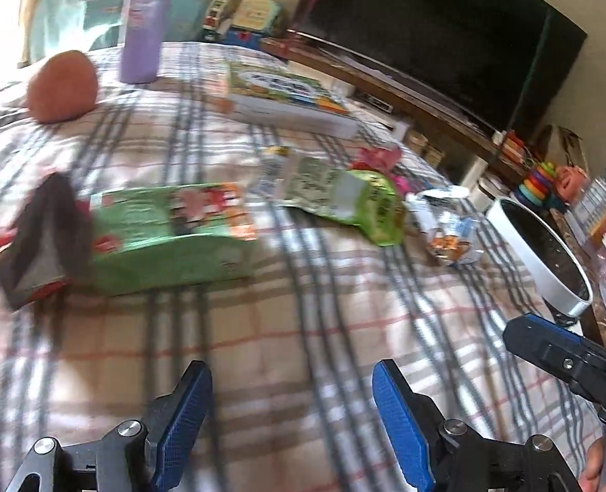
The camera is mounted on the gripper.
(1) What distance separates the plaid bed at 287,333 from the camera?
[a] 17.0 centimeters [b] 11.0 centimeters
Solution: a
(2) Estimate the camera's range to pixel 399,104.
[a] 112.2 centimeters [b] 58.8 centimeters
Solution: a
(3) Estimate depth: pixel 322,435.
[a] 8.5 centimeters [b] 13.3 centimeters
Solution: b
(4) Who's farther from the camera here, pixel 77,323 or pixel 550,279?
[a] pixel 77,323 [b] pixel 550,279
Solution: b
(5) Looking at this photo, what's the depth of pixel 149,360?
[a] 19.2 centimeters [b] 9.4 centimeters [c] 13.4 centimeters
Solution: c
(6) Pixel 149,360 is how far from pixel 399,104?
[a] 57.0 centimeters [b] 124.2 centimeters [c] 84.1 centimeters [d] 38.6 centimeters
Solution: b
